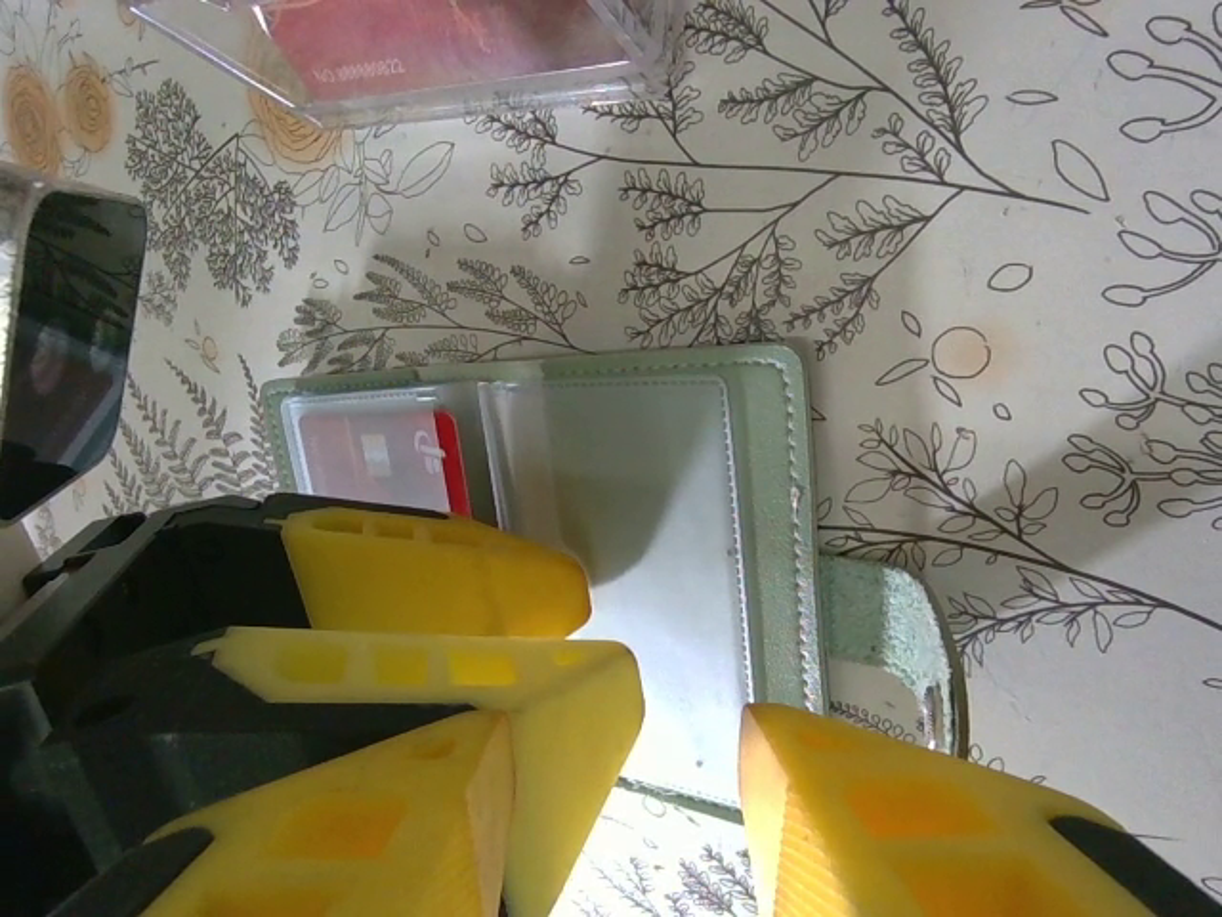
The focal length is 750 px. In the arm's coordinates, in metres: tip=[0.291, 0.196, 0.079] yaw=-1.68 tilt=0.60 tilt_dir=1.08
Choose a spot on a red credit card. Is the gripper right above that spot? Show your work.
Red credit card: at (354, 48)
Spot straight below the gripper: (790, 583)
Offset right in the image ≈ -0.106 m
Offset up in the image ≈ 0.110 m
Image right, in the arm's axes = (cos(yaw), sin(yaw)) = (cos(-1.68), sin(-1.68)) = (-0.109, -0.994)
Image up, in the arm's axes = (-sin(yaw), cos(yaw)) = (0.994, -0.109)
Move = offset right · image right + offset up · image up = -0.106 · (-0.109, -0.994) + 0.110 · (0.994, -0.109) = (0.121, 0.093) m
New position = tip + move = (0.291, 0.196) + (0.121, 0.093) = (0.412, 0.289) m
Length of the move = √(0.121² + 0.093²) = 0.153 m
Lined up (within 0.02 m)? 0.153 ≥ 0.02, so no
